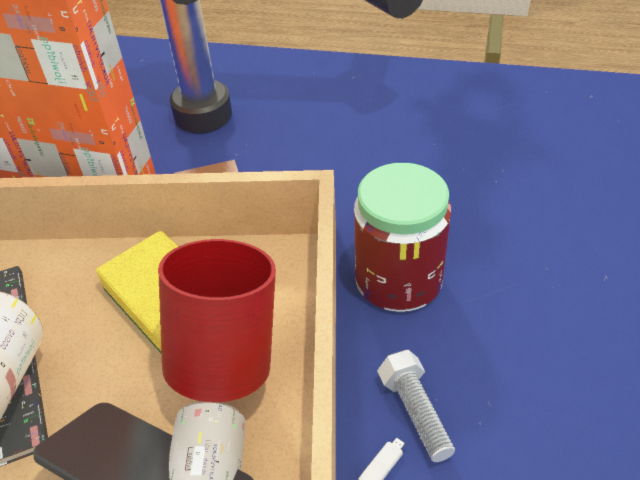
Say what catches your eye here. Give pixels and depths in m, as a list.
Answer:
- bolt [416, 402]: 0.544 m
- mug [214, 329]: 0.485 m

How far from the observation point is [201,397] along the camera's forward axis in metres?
0.515

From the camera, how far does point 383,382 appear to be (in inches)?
22.29

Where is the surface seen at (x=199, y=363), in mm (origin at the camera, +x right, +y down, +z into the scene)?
(-86, 88, 500)

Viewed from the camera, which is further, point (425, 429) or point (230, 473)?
point (425, 429)

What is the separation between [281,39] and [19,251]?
201.6cm

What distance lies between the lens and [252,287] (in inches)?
21.84

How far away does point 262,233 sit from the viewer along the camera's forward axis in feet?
2.308

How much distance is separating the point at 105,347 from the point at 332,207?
23.5 centimetres

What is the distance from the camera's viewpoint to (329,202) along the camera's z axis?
0.628 m

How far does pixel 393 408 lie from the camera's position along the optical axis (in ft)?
1.863

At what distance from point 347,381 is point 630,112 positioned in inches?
19.18

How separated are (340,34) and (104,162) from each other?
6.673 ft

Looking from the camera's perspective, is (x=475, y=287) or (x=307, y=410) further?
(x=475, y=287)

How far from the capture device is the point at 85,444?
507 mm

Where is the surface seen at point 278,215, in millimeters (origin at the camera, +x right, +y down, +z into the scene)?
(-40, -24, 685)

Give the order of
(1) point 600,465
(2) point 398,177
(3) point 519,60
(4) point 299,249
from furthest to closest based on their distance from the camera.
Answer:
1. (3) point 519,60
2. (4) point 299,249
3. (2) point 398,177
4. (1) point 600,465

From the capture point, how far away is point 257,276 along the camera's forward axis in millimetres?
546
